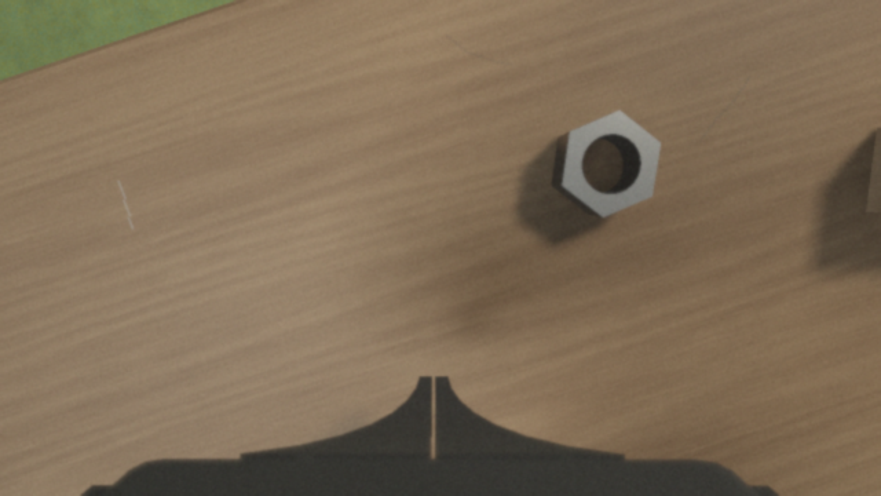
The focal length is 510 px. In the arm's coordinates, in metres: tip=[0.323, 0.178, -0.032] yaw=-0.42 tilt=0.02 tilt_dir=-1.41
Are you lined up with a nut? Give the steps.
Nut: pixel (633, 161)
Going straight down, the gripper lands at: (433, 355)
Gap right in the image ~ 0.057 m
Gap up in the image ~ 0.061 m
Image right, in the arm's axes = (cos(yaw), sin(yaw)) = (cos(-0.42), sin(-0.42)) = (0.913, -0.408)
Image up, in the arm's axes = (-sin(yaw), cos(yaw)) = (0.408, 0.913)
Move = gap right * image right + gap up * image up = 0.057 * (0.913, -0.408) + 0.061 * (0.408, 0.913) = (0.077, 0.032) m
New position = tip + move = (0.323, 0.178) + (0.077, 0.032) = (0.400, 0.210) m
Length of the move = sqrt(0.077**2 + 0.032**2) = 0.083 m
Lined up (within 0.02 m)? 0.083 >= 0.02, so no
